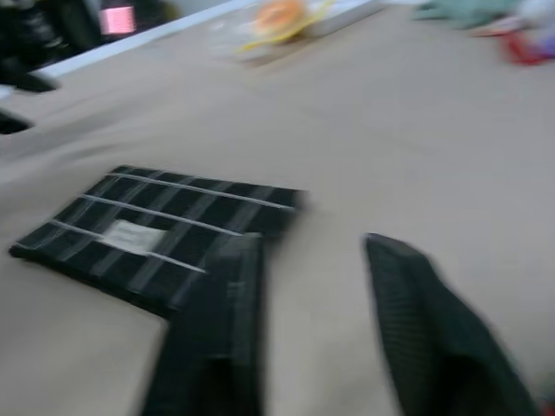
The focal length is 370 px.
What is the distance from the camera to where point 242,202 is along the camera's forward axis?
28.4cm

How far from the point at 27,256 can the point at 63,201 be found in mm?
83

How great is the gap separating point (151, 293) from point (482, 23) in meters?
0.570

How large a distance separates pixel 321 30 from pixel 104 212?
46.9 centimetres

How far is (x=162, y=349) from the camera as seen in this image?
59 mm

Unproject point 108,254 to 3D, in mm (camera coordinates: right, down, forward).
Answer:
(-124, 34, 268)

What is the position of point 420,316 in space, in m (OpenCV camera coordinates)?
(0.026, 0.020, 0.067)

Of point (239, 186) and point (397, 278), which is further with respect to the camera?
point (239, 186)

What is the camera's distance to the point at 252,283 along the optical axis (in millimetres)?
70

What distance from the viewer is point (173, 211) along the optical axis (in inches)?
11.52

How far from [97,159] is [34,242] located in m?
0.147

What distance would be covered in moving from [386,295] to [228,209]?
0.209m

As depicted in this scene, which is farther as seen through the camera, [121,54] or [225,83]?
[121,54]

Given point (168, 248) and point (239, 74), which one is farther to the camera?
point (239, 74)

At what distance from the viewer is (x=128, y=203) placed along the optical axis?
0.313 meters

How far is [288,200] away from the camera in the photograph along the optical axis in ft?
0.909

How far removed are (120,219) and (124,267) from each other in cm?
5.8

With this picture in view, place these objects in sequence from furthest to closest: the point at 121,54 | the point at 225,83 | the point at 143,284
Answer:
1. the point at 121,54
2. the point at 225,83
3. the point at 143,284

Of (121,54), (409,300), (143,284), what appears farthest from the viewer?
(121,54)

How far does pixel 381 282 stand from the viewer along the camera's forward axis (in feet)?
0.278

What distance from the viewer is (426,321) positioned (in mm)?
65

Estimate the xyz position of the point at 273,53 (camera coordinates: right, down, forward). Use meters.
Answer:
(-0.006, -0.242, 0.574)

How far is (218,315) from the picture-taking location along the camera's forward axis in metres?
0.062
